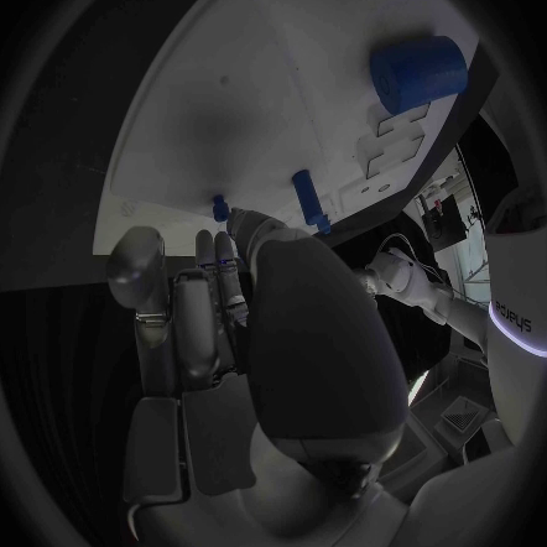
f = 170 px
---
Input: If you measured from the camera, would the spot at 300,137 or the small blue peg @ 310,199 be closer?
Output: the spot at 300,137
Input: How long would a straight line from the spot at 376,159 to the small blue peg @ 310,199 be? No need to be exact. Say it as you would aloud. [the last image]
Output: three inches
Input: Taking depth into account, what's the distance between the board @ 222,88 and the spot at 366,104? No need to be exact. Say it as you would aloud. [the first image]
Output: four inches
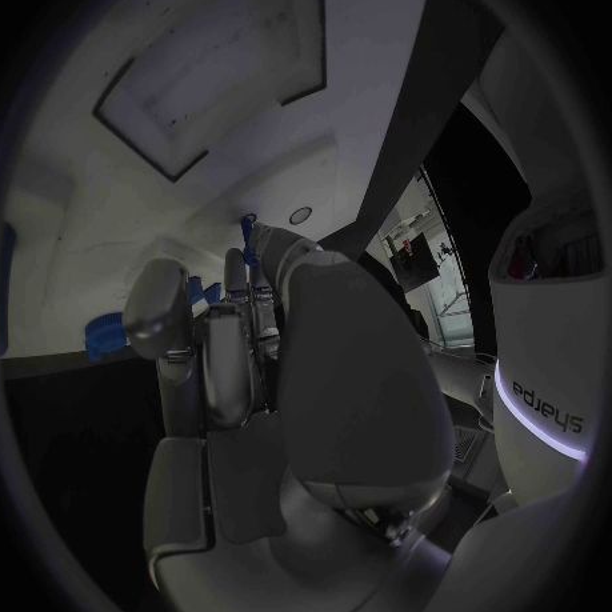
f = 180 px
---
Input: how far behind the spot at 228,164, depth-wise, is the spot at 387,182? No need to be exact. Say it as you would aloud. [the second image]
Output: four inches
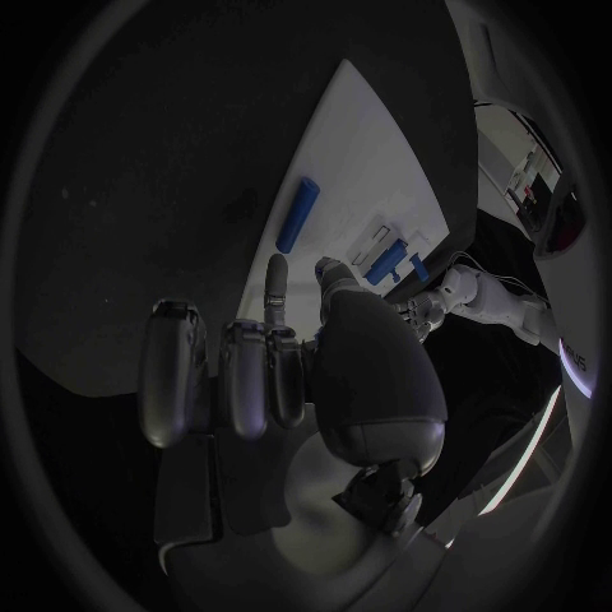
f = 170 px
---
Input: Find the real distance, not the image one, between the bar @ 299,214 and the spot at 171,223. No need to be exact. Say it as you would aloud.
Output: four inches
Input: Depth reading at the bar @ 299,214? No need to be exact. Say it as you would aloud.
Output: five inches
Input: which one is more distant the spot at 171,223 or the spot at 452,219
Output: the spot at 452,219
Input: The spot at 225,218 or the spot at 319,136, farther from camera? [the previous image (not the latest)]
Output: the spot at 225,218
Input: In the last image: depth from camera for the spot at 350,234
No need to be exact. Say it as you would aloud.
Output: seven inches
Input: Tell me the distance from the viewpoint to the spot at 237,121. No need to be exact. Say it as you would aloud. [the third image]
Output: three inches
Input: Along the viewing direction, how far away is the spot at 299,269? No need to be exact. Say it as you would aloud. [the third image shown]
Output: eight inches
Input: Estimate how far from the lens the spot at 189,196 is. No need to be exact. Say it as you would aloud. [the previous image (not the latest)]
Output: three inches
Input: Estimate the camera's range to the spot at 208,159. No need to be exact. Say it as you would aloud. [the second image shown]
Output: three inches
